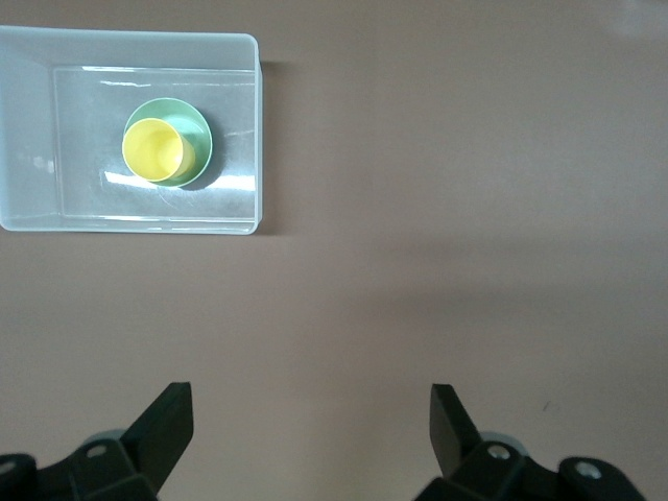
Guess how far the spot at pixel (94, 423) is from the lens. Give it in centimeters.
63.5 cm

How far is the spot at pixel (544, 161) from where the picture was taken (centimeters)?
60.4 cm

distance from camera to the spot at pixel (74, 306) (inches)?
24.0 in

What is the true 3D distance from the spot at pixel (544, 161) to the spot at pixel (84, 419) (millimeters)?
817 mm

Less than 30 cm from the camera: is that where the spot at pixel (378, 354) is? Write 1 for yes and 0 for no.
0

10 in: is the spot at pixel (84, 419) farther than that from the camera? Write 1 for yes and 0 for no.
1

